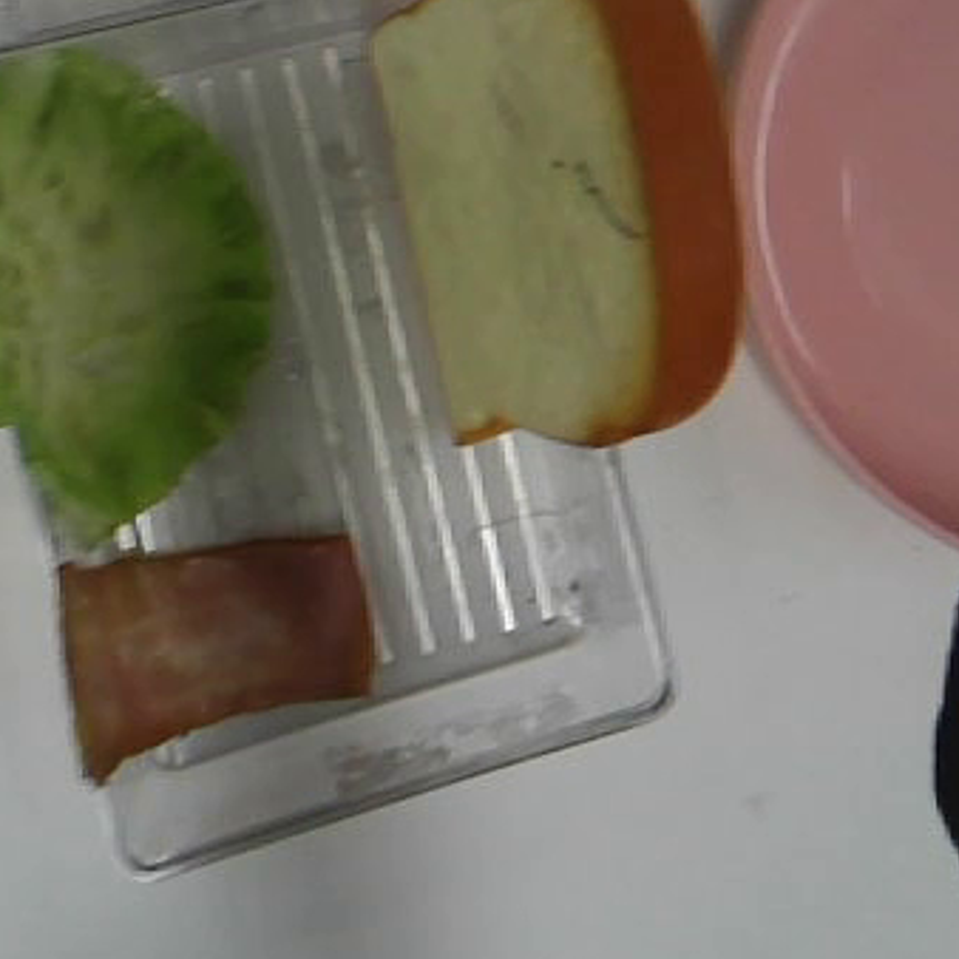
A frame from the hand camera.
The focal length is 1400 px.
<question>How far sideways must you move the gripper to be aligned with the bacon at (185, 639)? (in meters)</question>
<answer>Roughly 0.046 meters left.</answer>
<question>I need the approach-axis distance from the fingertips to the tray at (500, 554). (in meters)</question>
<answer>0.224 meters forward.</answer>
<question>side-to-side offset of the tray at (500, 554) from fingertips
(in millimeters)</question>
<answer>About 36 millimeters right, I think.</answer>
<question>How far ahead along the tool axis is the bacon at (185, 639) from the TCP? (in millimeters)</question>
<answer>Roughly 202 millimeters ahead of the tips.</answer>
